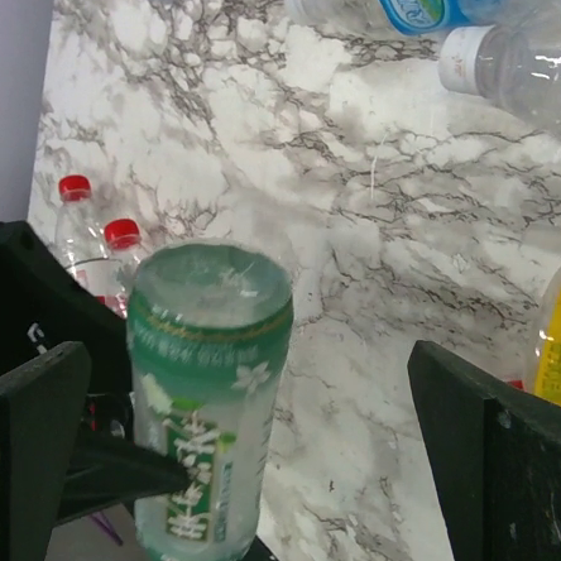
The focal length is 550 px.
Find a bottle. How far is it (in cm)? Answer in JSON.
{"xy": [209, 326], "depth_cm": 18.8}
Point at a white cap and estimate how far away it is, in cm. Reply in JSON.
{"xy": [461, 44], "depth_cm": 25.1}
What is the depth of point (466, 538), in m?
0.109
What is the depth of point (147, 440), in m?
0.232
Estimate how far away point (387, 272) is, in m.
0.342
